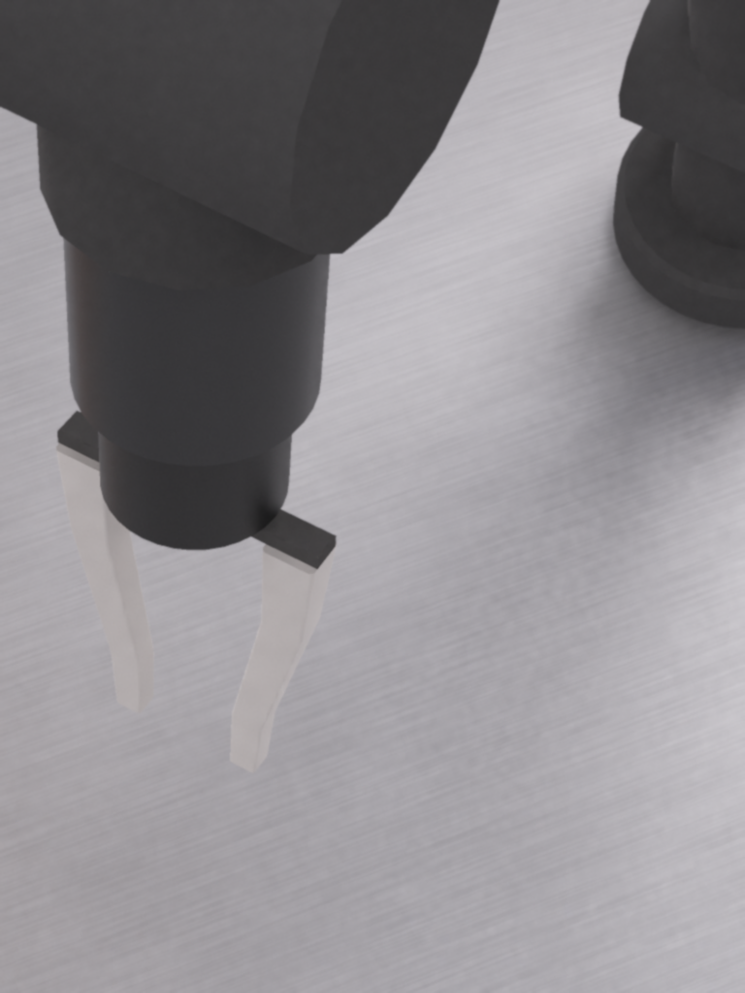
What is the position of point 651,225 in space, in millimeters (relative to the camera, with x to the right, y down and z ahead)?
(147, -143, 1209)

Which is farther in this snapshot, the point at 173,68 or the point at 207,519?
the point at 207,519

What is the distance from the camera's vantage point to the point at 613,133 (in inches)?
50.44

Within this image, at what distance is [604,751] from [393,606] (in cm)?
12.9

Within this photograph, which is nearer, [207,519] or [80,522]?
[207,519]

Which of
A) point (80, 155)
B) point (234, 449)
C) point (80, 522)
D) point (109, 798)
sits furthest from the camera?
point (109, 798)

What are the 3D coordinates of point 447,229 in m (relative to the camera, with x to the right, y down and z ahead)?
(0.041, -0.146, 1.254)

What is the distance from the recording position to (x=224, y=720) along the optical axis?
1.121 metres

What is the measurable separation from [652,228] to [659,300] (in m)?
0.040

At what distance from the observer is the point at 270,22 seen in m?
0.476

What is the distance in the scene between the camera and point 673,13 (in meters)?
1.091

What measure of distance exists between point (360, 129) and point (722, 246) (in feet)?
2.337

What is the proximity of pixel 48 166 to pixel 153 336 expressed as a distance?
5.1cm

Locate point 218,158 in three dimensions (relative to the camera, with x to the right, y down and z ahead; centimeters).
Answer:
(-3.3, -7.4, 50.0)

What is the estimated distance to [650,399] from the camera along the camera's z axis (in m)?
1.200

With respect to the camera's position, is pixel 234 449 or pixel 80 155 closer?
pixel 80 155

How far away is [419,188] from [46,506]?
275 mm

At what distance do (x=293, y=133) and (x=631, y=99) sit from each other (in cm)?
66.4

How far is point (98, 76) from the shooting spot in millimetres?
502

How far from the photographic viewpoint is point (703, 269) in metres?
1.195

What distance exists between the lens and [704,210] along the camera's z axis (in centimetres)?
118.6

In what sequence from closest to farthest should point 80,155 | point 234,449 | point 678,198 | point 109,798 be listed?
1. point 80,155
2. point 234,449
3. point 109,798
4. point 678,198

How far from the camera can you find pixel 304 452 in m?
1.191
